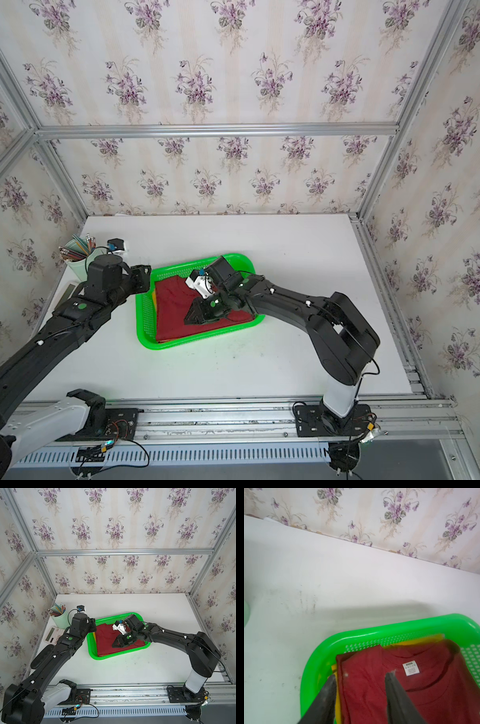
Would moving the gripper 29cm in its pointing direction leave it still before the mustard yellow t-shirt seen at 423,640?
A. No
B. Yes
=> A
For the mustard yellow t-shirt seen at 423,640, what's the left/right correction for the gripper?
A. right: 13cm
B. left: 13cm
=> A
